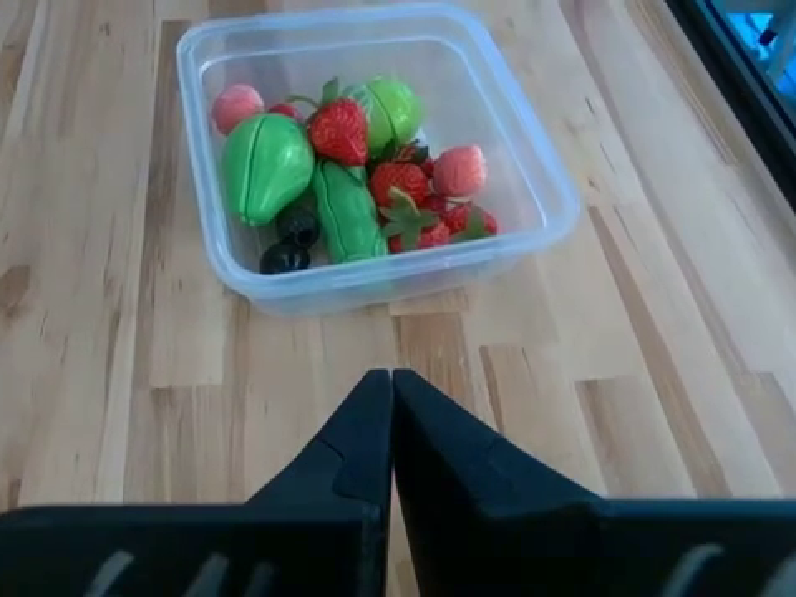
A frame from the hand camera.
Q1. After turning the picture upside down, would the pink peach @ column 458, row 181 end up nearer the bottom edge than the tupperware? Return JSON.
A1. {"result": "no"}

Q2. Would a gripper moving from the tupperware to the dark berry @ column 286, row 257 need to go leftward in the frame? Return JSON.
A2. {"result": "yes"}

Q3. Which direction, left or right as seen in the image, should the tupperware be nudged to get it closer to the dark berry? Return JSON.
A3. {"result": "left"}

